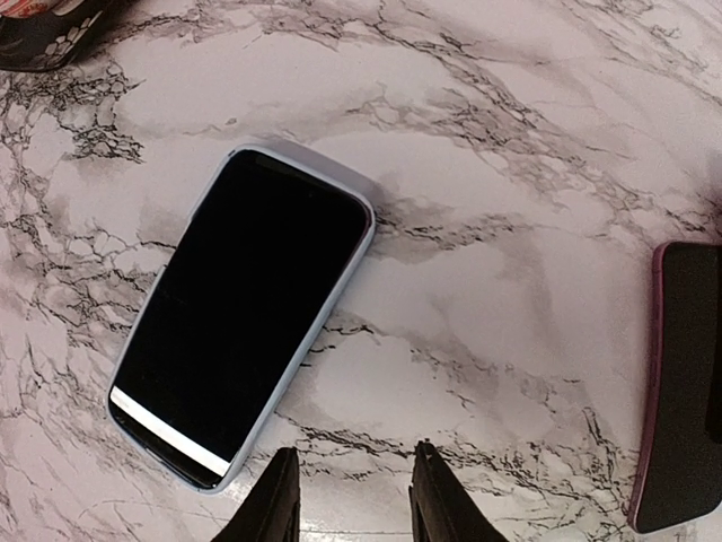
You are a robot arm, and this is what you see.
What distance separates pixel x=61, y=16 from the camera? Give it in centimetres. 21.1
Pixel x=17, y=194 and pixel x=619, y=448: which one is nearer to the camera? pixel x=619, y=448
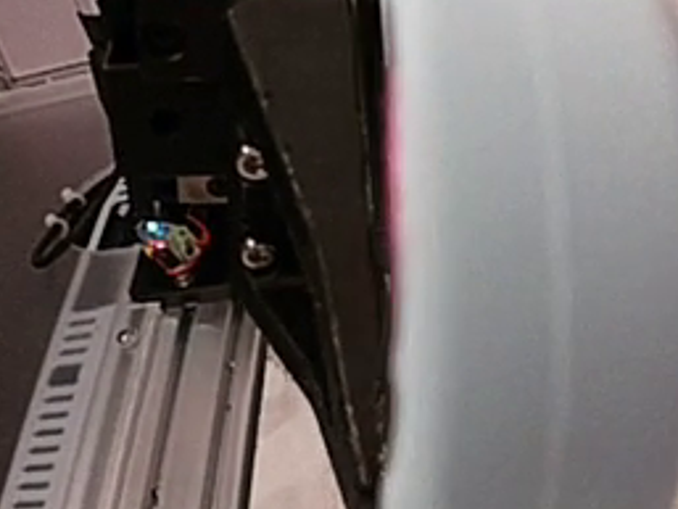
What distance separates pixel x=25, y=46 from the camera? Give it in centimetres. 74.6
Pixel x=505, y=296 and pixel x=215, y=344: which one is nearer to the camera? pixel x=505, y=296
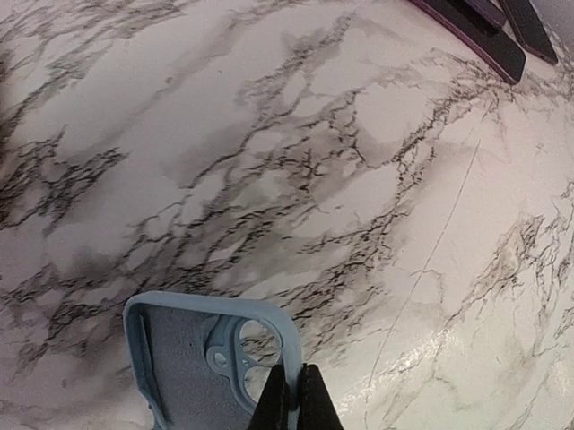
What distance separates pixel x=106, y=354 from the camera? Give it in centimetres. 13.5
